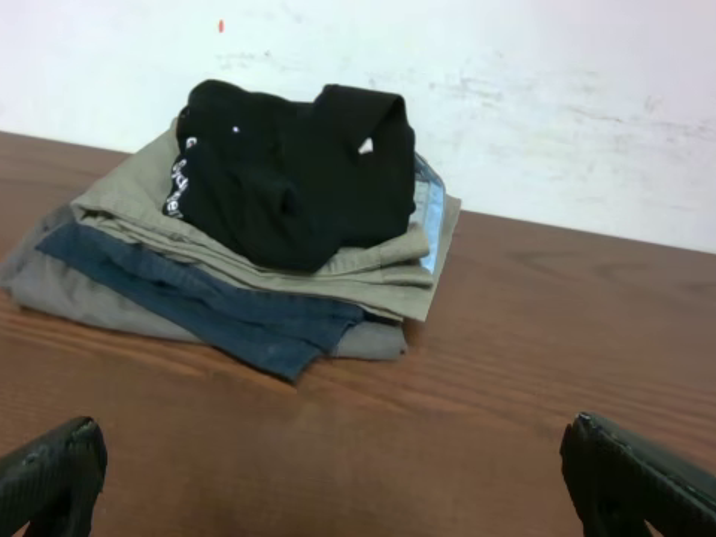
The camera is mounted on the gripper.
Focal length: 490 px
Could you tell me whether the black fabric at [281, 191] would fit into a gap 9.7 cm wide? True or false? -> False
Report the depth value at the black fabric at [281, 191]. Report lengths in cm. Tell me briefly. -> 33.7 cm.
